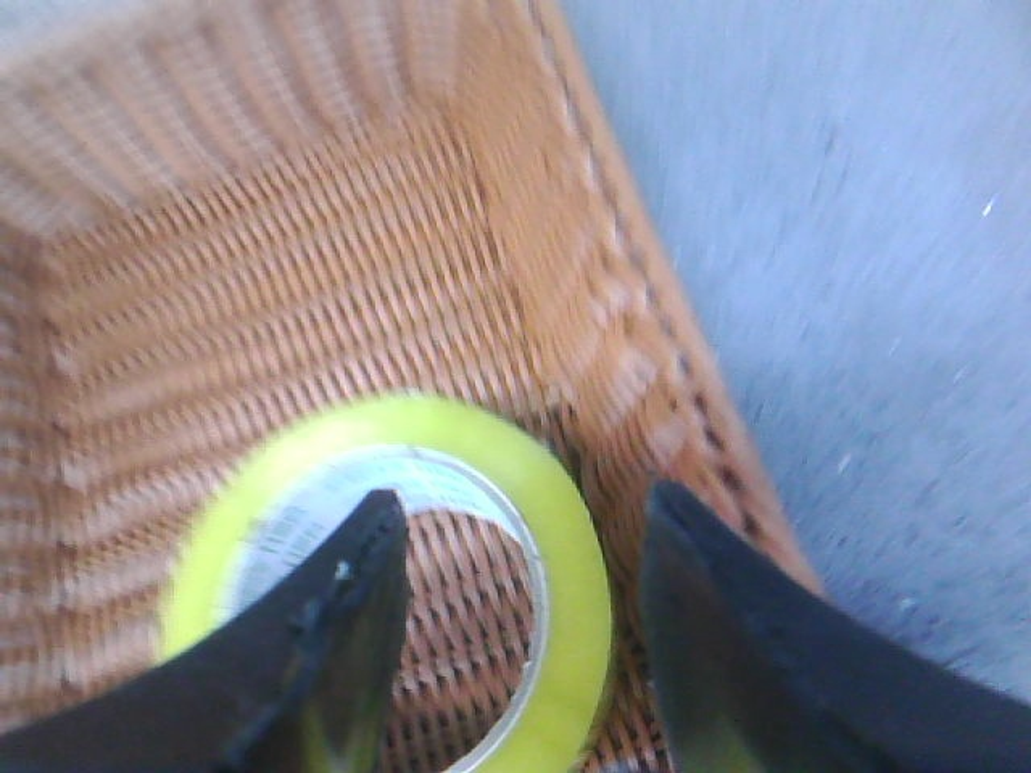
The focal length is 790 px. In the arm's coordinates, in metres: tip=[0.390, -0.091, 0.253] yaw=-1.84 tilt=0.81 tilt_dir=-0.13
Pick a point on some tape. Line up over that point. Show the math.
Tape: at (442, 451)
Where the gripper would land: (550, 635)
Gap right in the image ≈ -0.028 m
Gap up in the image ≈ 0.045 m
Image right, in the arm's axes = (cos(yaw), sin(yaw)) = (cos(-1.84), sin(-1.84)) = (-0.266, -0.964)
Image up, in the arm's axes = (-sin(yaw), cos(yaw)) = (0.964, -0.266)
Move = gap right · image right + gap up · image up = -0.028 · (-0.266, -0.964) + 0.045 · (0.964, -0.266) = (0.051, 0.015) m
Goal = tip + move = (0.390, -0.091) + (0.051, 0.015) = (0.441, -0.076) m
Distance to move = √(0.051² + 0.015²) = 0.053 m
Lined up already (within 0.02 m)? 0.053 ≥ 0.02, so no
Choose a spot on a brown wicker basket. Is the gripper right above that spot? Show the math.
Brown wicker basket: at (284, 208)
Where the gripper would land: (550, 635)
Gap right in the image ≈ -0.107 m
Gap up in the image ≈ 0.163 m
Image right, in the arm's axes = (cos(yaw), sin(yaw)) = (cos(-1.84), sin(-1.84)) = (-0.266, -0.964)
Image up, in the arm's axes = (-sin(yaw), cos(yaw)) = (0.964, -0.266)
Move = gap right · image right + gap up · image up = -0.107 · (-0.266, -0.964) + 0.163 · (0.964, -0.266) = (0.186, 0.060) m
Goal = tip + move = (0.390, -0.091) + (0.186, 0.060) = (0.576, -0.031) m
Distance to move = √(0.186² + 0.060²) = 0.195 m
Lined up (within 0.02 m)? 0.195 ≥ 0.02, so no
